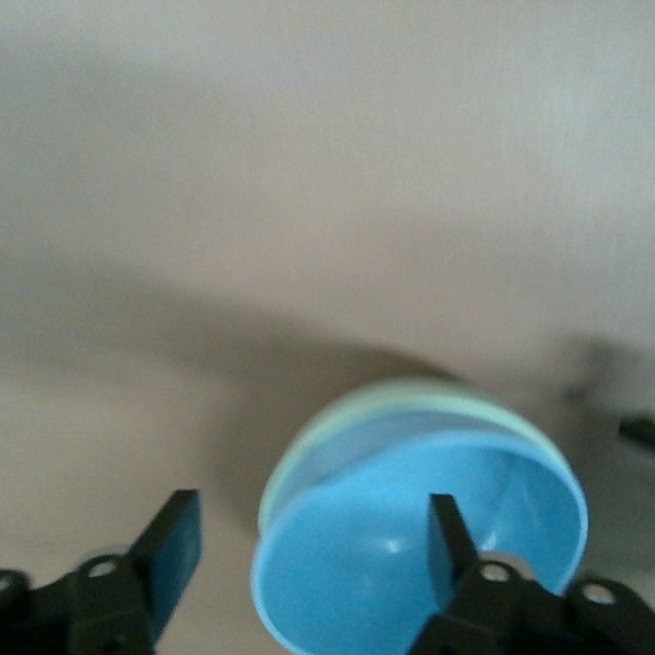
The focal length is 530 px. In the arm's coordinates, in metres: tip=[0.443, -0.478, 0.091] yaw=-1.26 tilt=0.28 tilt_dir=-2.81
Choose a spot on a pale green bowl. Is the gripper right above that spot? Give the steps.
Pale green bowl: at (377, 399)
Spot straight below the gripper: (318, 460)
Error right in the picture: about 0.024 m
Error up in the picture: about 0.009 m
Picture right, in the arm's axes = (cos(yaw), sin(yaw)) = (cos(-1.26), sin(-1.26)) = (0.306, -0.952)
Picture up, in the arm's axes = (-sin(yaw), cos(yaw)) = (0.952, 0.306)
Move = error right * picture right + error up * picture up = 0.024 * (0.306, -0.952) + 0.009 * (0.952, 0.306) = (0.016, -0.020) m
New position = tip + move = (0.443, -0.478) + (0.016, -0.020) = (0.459, -0.498) m
Distance to move = sqrt(0.016^2 + (-0.020)^2) = 0.026 m
Lined up (within 0.02 m)? 0.026 >= 0.02, so no
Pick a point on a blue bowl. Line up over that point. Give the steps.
Blue bowl: at (363, 580)
Spot straight below the gripper: (318, 460)
Error right in the picture: about 0.018 m
Error up in the picture: about -0.085 m
Picture right, in the arm's axes = (cos(yaw), sin(yaw)) = (cos(-1.26), sin(-1.26)) = (0.306, -0.952)
Picture up, in the arm's axes = (-sin(yaw), cos(yaw)) = (0.952, 0.306)
Move = error right * picture right + error up * picture up = 0.018 * (0.306, -0.952) + (-0.085) * (0.952, 0.306) = (-0.075, -0.043) m
New position = tip + move = (0.443, -0.478) + (-0.075, -0.043) = (0.368, -0.521) m
Distance to move = sqrt((-0.075)^2 + (-0.043)^2) = 0.086 m
Lined up before moving (within 0.02 m)? 0.086 >= 0.02, so no
